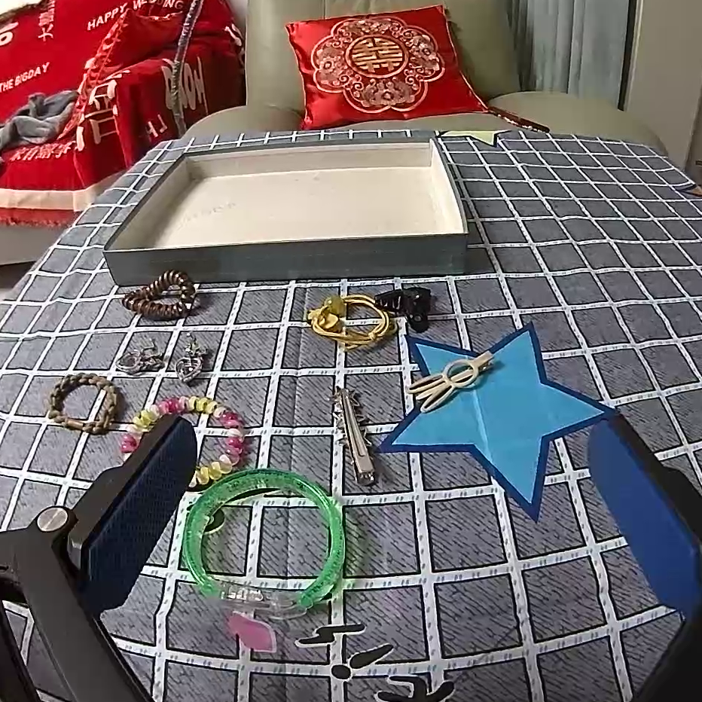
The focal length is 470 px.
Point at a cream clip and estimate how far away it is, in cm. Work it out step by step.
Position in the image: (451, 376)
Endpoints: (415, 400), (492, 354)
Apparent span = sqrt((492 - 415)**2 + (400 - 354)**2) = 90 px
True span ~ 5.4 cm
Distance from the camera = focal length * true span / apparent span = 470 * 5.4 / 90 = 28.2 cm
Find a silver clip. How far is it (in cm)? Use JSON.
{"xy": [356, 432], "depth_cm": 22.8}
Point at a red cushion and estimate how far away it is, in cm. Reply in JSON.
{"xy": [379, 67], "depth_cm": 97.2}
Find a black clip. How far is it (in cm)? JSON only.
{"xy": [402, 300], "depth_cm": 30.7}
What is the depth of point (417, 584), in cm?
17.0
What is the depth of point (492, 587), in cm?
16.7
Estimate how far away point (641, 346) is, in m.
0.281
